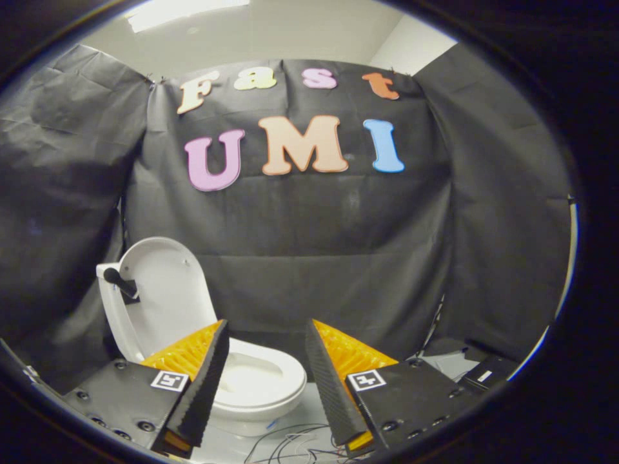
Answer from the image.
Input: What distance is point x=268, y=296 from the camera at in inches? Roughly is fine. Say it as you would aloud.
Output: Thirty-one inches.
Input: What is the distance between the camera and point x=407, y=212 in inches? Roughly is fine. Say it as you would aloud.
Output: Thirty-one inches.
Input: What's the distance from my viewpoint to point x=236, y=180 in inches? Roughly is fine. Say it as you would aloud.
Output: Thirty-one inches.
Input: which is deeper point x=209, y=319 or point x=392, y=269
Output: Point x=392, y=269.
